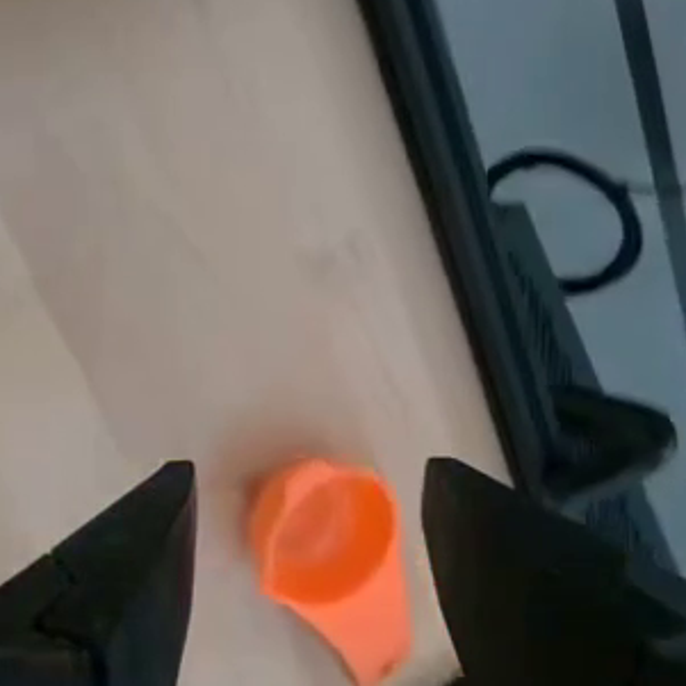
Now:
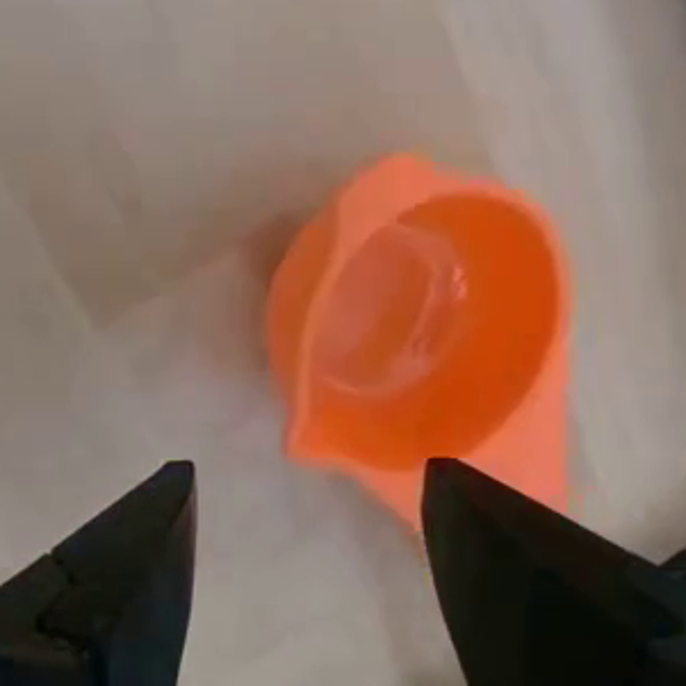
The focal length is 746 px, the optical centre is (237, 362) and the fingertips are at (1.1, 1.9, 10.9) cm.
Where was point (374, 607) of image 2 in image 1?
out of view
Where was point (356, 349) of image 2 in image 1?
[297, 542]
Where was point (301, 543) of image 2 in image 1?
[260, 648]
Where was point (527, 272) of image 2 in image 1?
[379, 513]
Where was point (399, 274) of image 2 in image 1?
[319, 505]
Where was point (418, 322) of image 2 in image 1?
[327, 532]
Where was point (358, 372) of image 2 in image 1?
[298, 554]
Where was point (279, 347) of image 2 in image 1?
[257, 536]
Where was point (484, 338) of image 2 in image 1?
[360, 540]
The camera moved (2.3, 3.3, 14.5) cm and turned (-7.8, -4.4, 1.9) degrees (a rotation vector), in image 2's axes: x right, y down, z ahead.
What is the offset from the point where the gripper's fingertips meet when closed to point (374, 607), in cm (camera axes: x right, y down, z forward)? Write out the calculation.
Same point in image 1: out of view, so can't triangulate
Depth ~ 18.6 cm
Right of the camera = (x - centre x) * depth / focal length = (374 - 237) * 18.6 / 746 = 3.4 cm
Down from the camera = (y - centre y) * depth / focal length = (607 - 362) * 18.6 / 746 = 6.1 cm
From the fingertips = (right, down, depth) - fingertips = (3.4, 6.1, 18.6) - (1.1, 1.9, 10.9) = (2.3, 4.2, 7.7) cm
Between the fingers? no
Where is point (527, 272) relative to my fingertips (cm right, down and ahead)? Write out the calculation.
Same point in image 1: (379, 513)
Lens distortion: small
Without the rotation = (379, 513) rotated by (7.8, 4.4, -1.9) degrees = (440, 405)
Shift in y = 405 - 272 = 133 px
Pixels from centre = 405 - 362 = 43 px
Depth = (focal length * move down - pixels from centre * move ahead) / shift = (746 * 3.3 - 43 * 14.5) / 133 = (2461.8 - 623.5) / 133 = 1838.3 / 133 = 13.8 cm
Right of the camera = (x - centre x) * depth / focal length = (527 - 237) * 13.8 / 746 = 5.4 cm
Down from the camera = (y - centre y) * depth / focal length = (272 - 362) * 13.8 / 746 = -1.7 cm
From the fingertips = (right, down, depth) - fingertips = (5.4, -1.7, 13.8) - (1.1, 1.9, 10.9) = (4.3, -3.6, 2.9) cm
Between the fingers? no
